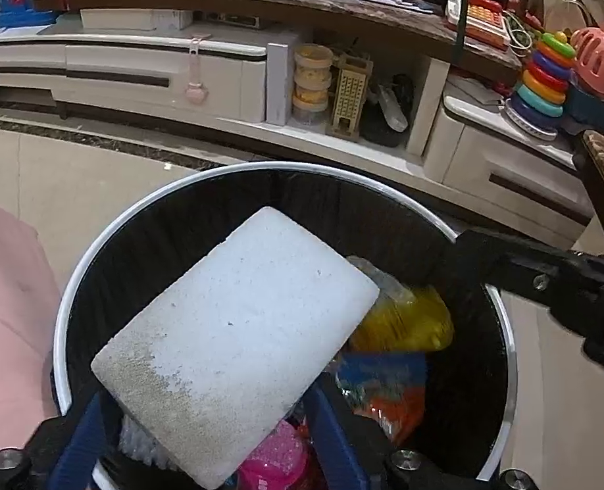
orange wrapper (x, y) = [390, 392]
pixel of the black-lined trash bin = [291, 201]
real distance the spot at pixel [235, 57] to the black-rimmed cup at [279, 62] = not in this picture
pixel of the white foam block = [235, 345]
